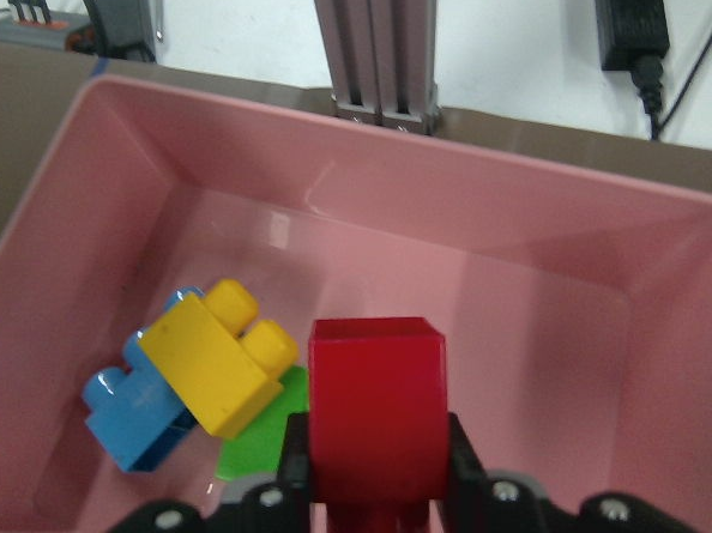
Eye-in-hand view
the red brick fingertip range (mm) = 40
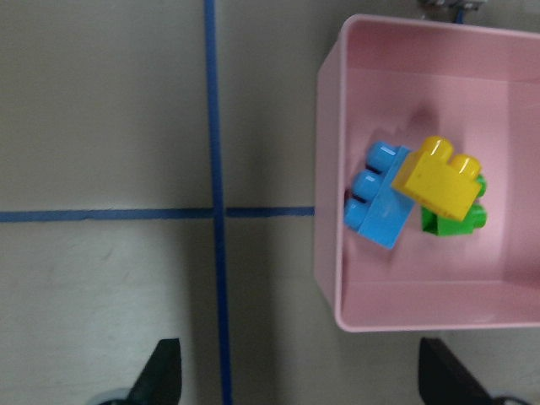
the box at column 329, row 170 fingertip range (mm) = 195
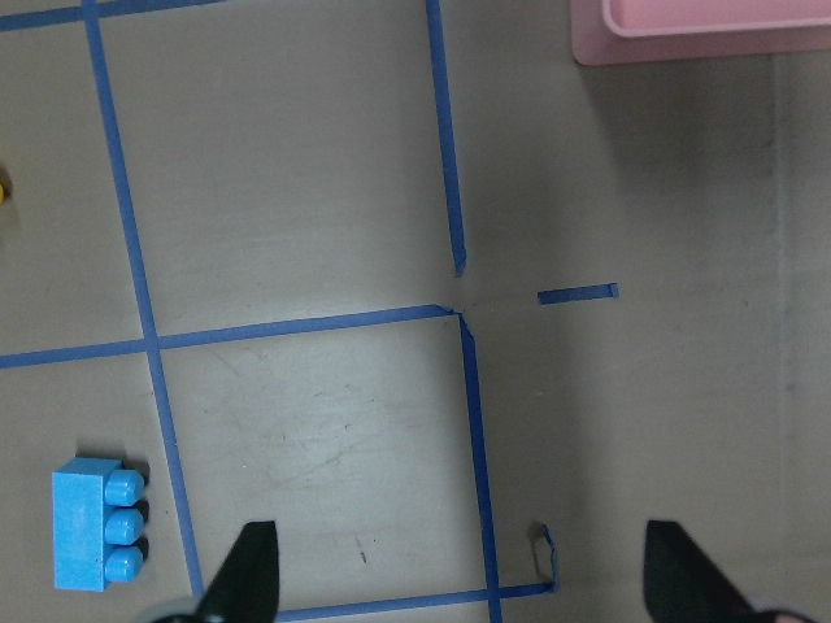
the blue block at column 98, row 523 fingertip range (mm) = 397
